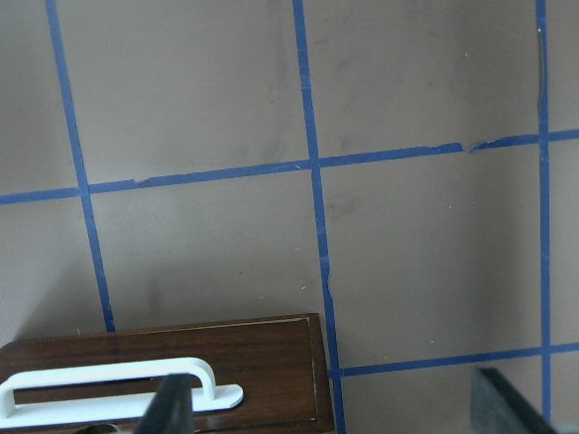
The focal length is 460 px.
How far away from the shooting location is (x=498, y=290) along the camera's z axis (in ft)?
1.643

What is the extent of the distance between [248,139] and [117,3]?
0.603 ft

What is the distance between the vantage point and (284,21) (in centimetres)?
45.2

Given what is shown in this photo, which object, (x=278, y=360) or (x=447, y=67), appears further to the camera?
(x=447, y=67)

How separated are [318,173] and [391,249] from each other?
0.372ft

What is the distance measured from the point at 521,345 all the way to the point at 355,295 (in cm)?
19.7

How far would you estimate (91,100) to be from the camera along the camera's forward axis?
47.0 centimetres

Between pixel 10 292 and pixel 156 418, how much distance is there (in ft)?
1.582

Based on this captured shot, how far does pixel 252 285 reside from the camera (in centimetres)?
50.5

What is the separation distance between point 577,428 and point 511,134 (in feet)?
1.168

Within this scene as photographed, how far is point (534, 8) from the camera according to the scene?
1.458 ft

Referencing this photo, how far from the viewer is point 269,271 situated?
0.501 meters

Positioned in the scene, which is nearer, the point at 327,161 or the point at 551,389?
the point at 327,161

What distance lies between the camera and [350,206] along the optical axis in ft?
1.594

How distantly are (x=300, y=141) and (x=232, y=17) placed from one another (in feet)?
0.457

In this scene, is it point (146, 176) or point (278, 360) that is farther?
point (146, 176)

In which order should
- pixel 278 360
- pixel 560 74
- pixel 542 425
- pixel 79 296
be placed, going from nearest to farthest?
pixel 542 425
pixel 278 360
pixel 560 74
pixel 79 296

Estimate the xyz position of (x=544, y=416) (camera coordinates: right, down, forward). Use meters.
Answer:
(0.297, 0.233, 0.529)

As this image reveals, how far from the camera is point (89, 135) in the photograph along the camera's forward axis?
1.565 ft

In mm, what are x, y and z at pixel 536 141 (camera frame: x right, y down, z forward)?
(257, -79, 469)

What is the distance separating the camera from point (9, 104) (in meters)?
0.472

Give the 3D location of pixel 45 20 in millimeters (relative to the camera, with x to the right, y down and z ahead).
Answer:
(-243, -196, 456)

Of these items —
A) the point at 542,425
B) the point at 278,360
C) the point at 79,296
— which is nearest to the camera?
the point at 542,425
